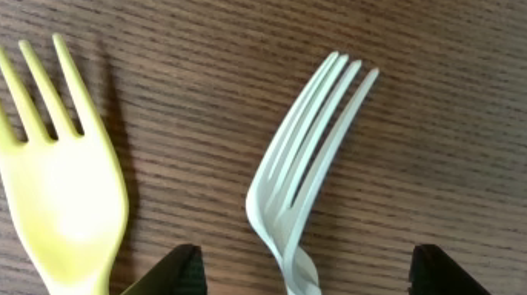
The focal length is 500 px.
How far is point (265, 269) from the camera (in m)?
0.129
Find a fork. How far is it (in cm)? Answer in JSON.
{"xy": [60, 172], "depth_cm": 11.5}
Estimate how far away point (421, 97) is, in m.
0.124
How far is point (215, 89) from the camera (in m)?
0.117
